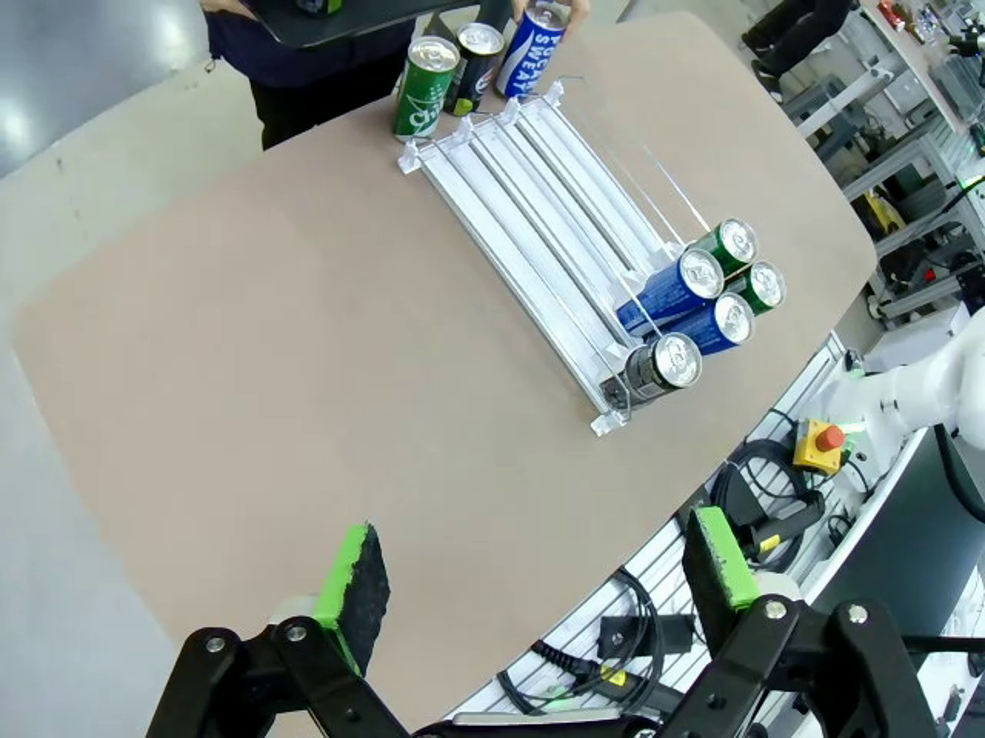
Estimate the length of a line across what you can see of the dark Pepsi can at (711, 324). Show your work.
Actual size ≈ 4.7 cm
Edges: (703, 308), (726, 350)
Size in pixels = √((726 − 703)² + (350 − 308)²) = 48 px
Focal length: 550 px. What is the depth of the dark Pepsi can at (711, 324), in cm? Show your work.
Distance = focal length × actual size ÷ size in pixels = 550 × 4.7 ÷ 48 = 53.9 cm
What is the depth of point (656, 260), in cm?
65.7
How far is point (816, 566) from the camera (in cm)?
83.6
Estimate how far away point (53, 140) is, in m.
1.243
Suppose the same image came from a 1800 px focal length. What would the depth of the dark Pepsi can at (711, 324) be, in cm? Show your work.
Distance = focal length × actual size ÷ size in pixels = 1800 × 4.7 ÷ 48 = 176.2 cm
